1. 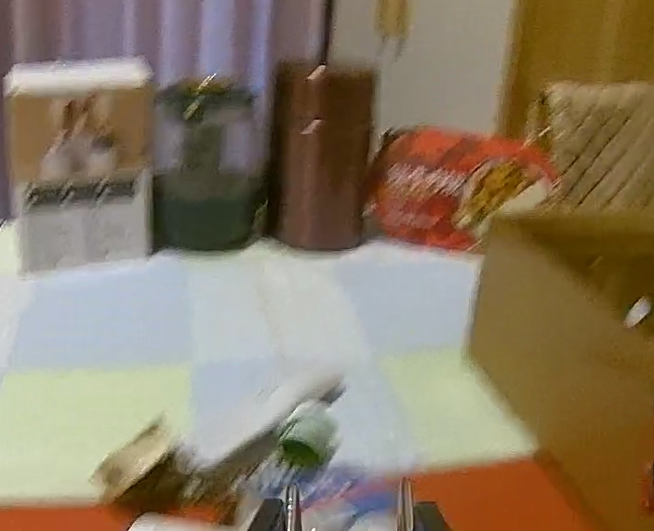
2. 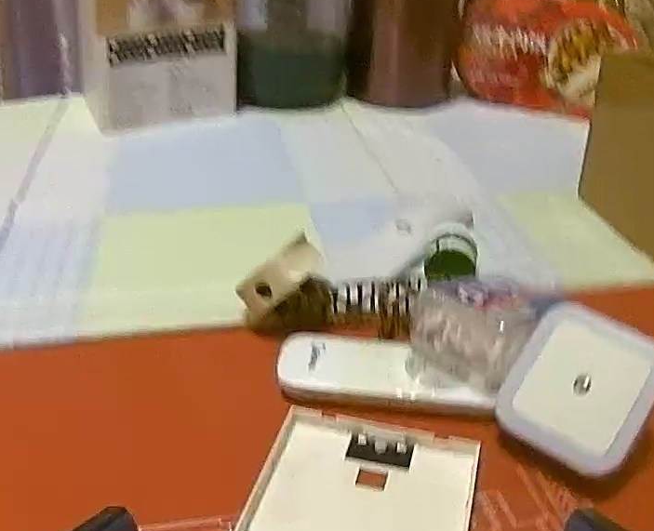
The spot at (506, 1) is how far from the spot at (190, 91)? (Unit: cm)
34.6
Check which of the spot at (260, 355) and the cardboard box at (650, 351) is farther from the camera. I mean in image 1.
spot at (260, 355)
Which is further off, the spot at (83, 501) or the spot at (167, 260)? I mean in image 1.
spot at (167, 260)
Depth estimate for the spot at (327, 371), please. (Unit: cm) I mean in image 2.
32.7
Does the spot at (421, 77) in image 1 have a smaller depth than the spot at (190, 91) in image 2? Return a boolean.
False
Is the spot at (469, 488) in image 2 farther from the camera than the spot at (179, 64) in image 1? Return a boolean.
False
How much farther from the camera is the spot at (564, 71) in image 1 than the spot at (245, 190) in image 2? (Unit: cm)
31.3
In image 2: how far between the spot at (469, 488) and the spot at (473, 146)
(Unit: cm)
40.6
